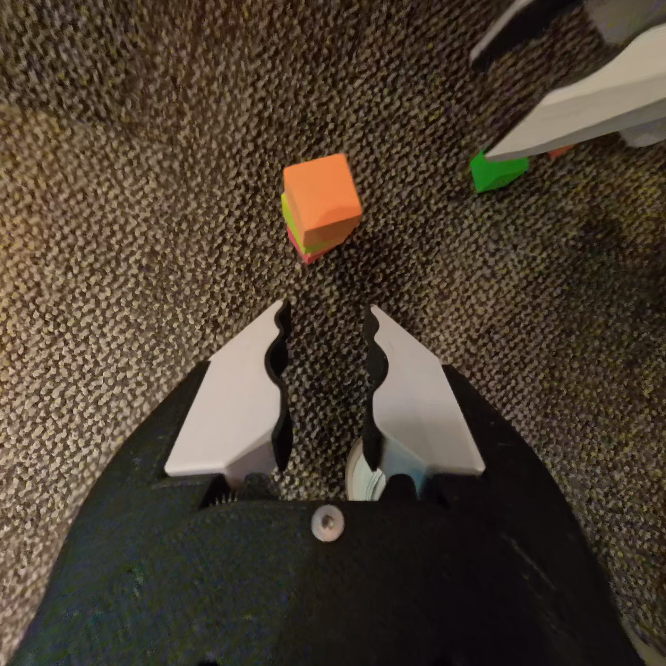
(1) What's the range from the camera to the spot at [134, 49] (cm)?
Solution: 19.7 cm
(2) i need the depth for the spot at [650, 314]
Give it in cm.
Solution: 23.9 cm
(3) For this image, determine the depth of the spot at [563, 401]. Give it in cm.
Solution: 23.3 cm
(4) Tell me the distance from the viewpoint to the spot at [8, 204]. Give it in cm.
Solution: 19.1 cm
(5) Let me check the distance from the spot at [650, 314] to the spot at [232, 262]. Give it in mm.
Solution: 350 mm
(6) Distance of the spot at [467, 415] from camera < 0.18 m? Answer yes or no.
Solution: yes
